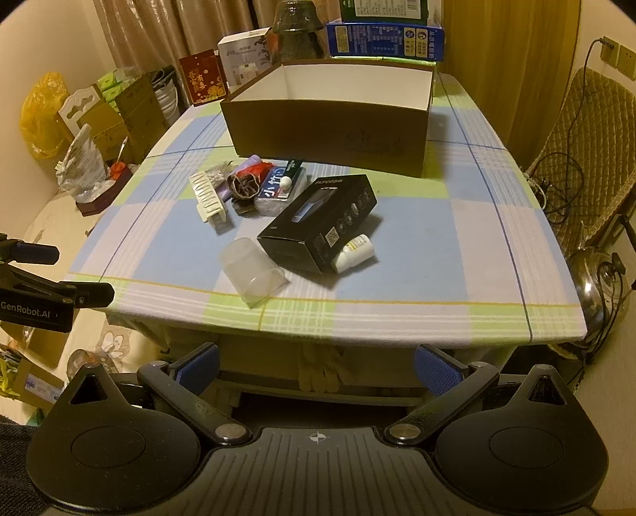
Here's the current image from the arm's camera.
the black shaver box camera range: 29.3cm
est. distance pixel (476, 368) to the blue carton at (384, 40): 73.3cm
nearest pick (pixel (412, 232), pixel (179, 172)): pixel (412, 232)
